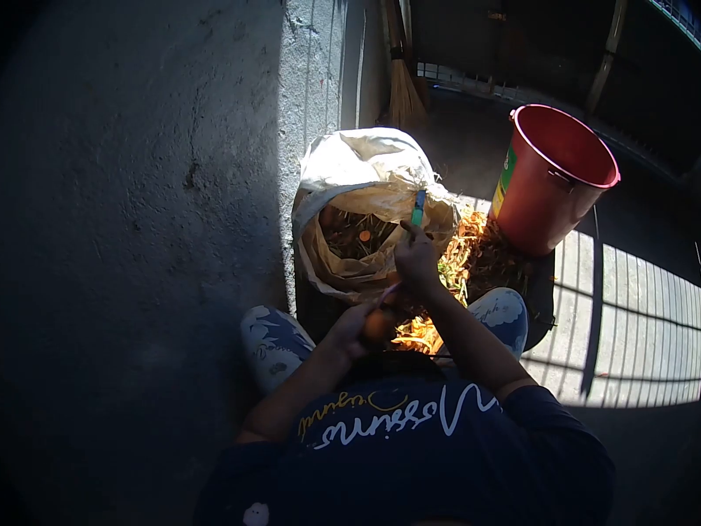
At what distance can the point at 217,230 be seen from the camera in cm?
53.1

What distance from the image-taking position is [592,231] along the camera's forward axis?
38.78 inches

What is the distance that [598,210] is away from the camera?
102.0cm

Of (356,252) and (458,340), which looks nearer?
(458,340)

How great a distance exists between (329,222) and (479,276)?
0.62 m

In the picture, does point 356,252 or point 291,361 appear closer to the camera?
point 291,361

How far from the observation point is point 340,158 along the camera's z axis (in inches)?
28.51

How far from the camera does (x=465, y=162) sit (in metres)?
1.34

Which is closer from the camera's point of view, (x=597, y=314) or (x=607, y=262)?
(x=597, y=314)

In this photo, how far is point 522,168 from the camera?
0.71m

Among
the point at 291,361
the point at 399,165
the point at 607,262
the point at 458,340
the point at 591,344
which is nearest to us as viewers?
the point at 458,340

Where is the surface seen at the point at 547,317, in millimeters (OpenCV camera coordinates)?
(800, 220, 865)

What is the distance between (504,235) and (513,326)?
2.146ft

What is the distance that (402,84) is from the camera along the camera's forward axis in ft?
4.45

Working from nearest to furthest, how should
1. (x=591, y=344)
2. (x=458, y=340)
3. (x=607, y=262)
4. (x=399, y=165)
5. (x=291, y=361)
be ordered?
(x=458, y=340) < (x=291, y=361) < (x=399, y=165) < (x=591, y=344) < (x=607, y=262)

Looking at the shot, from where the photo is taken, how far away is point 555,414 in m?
0.19

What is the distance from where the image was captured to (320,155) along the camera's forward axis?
72.1 cm

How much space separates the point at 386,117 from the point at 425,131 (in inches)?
10.16

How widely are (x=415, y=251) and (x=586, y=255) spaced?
118.4 cm

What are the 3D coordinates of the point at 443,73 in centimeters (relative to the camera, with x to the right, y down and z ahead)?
(69.1, -146.2, 160.3)

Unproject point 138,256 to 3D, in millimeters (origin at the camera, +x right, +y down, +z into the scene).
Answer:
(-356, -12, 346)

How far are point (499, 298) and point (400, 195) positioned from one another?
1.043 feet

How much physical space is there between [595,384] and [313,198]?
1290 millimetres
